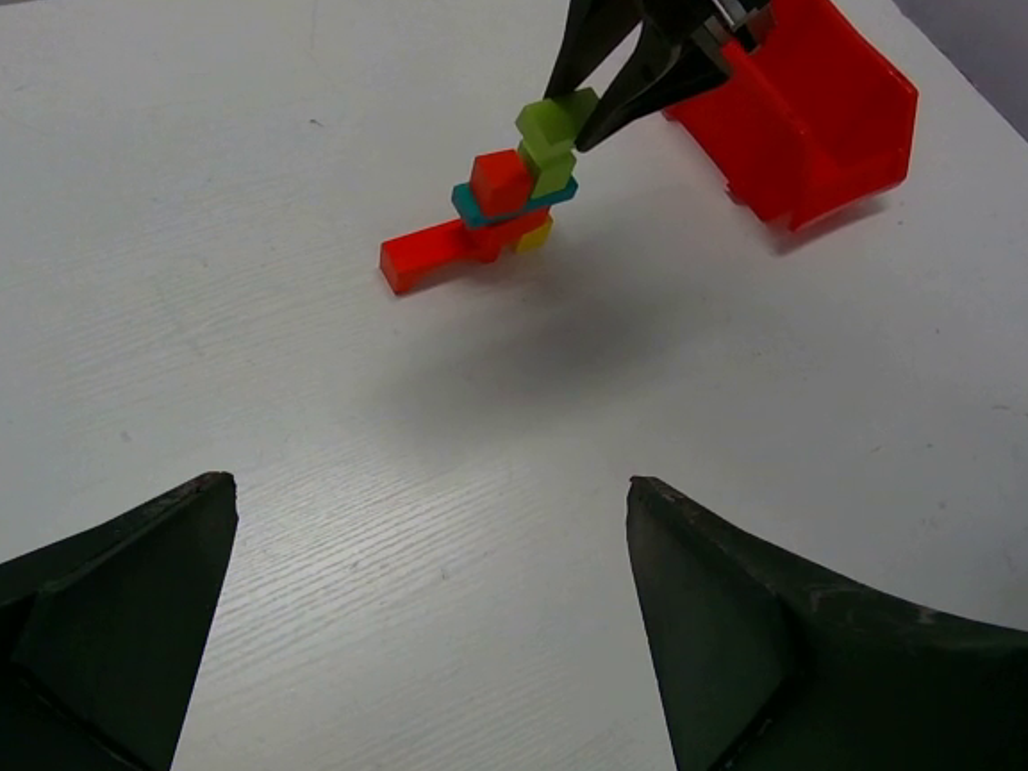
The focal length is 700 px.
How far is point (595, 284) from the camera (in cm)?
47.8
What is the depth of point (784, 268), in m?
0.512
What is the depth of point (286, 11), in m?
0.536
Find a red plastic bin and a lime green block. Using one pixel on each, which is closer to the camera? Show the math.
Red plastic bin: pixel (773, 136), depth ~ 47.9 cm
Lime green block: pixel (550, 124), depth ~ 35.6 cm
Comparison: 35.6 < 47.9
Closer to the camera: lime green block
